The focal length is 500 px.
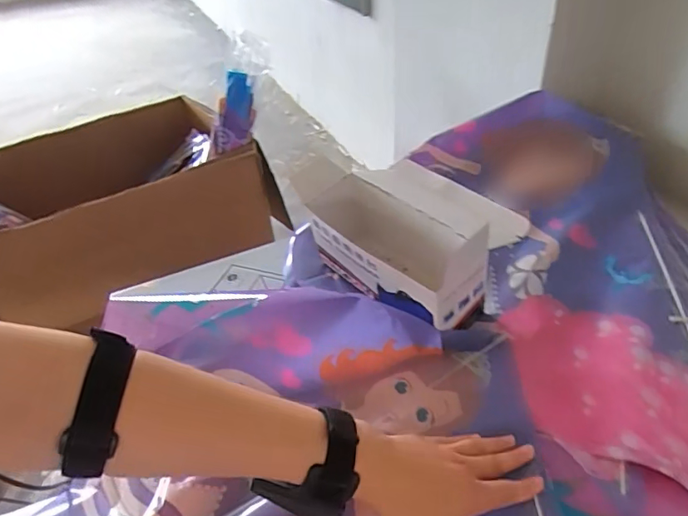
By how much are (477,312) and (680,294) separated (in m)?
0.217

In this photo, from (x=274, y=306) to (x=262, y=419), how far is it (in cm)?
24.9

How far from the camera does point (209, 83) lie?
8.569 ft

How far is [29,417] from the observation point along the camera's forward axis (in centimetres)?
24.8

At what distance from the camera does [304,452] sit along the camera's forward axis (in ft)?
1.029

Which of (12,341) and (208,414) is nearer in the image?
(12,341)

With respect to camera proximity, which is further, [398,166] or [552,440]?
[398,166]

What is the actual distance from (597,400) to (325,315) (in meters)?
0.282

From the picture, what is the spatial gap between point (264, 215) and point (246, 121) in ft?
0.717

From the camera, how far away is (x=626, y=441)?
437 mm

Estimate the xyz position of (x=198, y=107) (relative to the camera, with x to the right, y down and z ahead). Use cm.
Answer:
(-39.1, -40.4, 134.1)

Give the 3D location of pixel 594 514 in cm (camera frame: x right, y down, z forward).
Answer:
(20.4, 20.9, 40.4)

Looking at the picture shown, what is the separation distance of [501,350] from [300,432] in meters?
0.282

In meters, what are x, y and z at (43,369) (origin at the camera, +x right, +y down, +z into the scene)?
(-0.151, 0.056, 0.251)

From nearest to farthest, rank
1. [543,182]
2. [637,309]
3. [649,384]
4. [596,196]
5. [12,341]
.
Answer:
[12,341]
[649,384]
[637,309]
[596,196]
[543,182]

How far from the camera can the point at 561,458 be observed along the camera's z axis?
44.3 cm

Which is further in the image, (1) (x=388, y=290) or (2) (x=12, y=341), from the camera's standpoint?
(1) (x=388, y=290)

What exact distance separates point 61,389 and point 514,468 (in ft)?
1.161

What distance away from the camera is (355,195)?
63.8 cm

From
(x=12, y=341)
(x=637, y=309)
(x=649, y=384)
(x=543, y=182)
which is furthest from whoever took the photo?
(x=543, y=182)

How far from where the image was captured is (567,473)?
0.432 metres

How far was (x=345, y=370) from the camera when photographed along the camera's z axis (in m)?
0.531

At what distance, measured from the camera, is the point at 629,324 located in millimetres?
522
